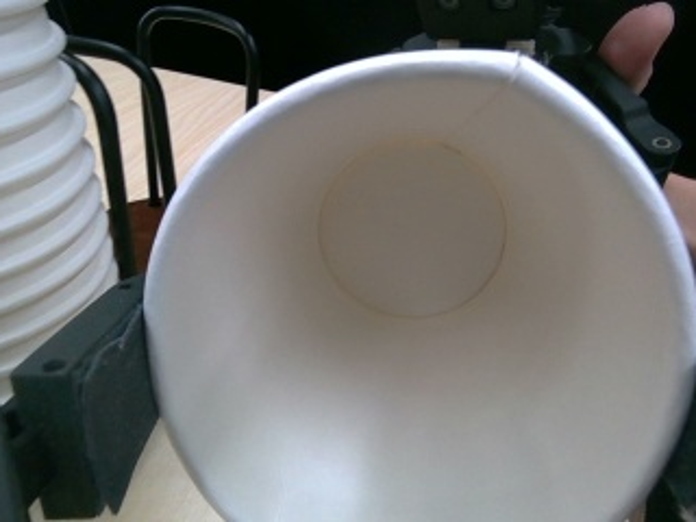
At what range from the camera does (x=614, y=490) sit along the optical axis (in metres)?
0.06

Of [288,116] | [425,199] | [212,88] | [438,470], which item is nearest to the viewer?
[288,116]

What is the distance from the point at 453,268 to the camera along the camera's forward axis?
0.11 meters

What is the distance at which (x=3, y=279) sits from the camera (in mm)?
124

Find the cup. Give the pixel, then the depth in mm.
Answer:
(414, 327), 118 mm

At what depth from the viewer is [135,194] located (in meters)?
0.33

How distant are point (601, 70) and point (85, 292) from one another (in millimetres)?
193

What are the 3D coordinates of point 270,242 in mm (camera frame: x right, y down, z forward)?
(-15, -3, 89)

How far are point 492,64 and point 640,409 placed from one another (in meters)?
0.05

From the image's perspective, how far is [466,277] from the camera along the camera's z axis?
11.4 centimetres

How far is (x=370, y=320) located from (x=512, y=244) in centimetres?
3.9

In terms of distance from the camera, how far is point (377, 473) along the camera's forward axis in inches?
3.26

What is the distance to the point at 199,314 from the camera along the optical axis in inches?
3.00

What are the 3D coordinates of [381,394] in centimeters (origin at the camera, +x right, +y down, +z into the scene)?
(0.7, 2.7, 9.4)

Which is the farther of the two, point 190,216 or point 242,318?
point 242,318

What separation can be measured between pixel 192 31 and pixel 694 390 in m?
0.89

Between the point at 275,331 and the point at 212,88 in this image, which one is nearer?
the point at 275,331

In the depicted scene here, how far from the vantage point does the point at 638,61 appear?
0.17 meters
